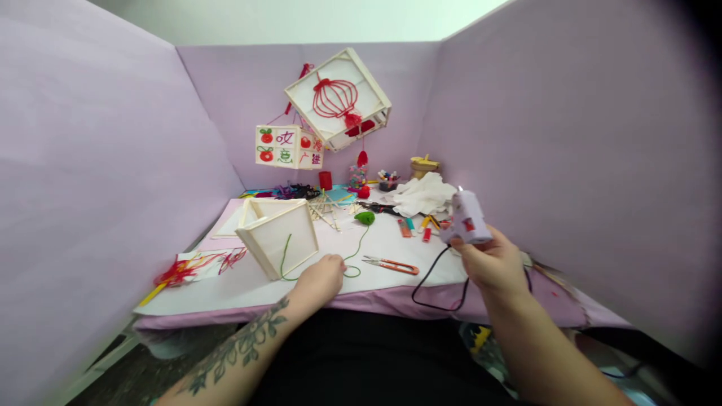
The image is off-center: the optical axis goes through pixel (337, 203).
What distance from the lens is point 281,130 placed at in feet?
1.666

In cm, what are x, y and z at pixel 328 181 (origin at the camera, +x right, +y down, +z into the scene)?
(-4.1, -12.7, 77.1)

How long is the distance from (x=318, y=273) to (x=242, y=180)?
2.364 ft

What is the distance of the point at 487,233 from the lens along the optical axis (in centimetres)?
20.9

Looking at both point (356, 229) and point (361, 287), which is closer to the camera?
point (361, 287)

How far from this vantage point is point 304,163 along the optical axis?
556 mm

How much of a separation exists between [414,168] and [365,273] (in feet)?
1.633

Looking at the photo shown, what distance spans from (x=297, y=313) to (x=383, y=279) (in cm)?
18.7

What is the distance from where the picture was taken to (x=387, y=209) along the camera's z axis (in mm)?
587

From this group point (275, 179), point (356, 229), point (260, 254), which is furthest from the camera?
point (275, 179)

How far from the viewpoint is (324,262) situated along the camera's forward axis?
0.324m

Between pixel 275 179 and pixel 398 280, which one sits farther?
pixel 275 179

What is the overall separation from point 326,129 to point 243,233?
381 mm

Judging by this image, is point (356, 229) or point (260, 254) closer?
point (260, 254)

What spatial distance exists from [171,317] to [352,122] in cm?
63.6

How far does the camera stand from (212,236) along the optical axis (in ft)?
1.658

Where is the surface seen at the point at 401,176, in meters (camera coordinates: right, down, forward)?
(0.270, -0.153, 0.751)

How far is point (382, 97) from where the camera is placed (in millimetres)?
419

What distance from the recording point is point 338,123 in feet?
1.477

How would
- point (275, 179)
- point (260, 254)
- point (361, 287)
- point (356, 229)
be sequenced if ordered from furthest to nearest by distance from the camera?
point (275, 179) → point (356, 229) → point (361, 287) → point (260, 254)

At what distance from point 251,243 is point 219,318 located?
0.204m

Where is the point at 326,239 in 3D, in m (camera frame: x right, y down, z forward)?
(-0.031, 0.132, 0.478)

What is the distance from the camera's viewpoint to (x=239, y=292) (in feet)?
1.210
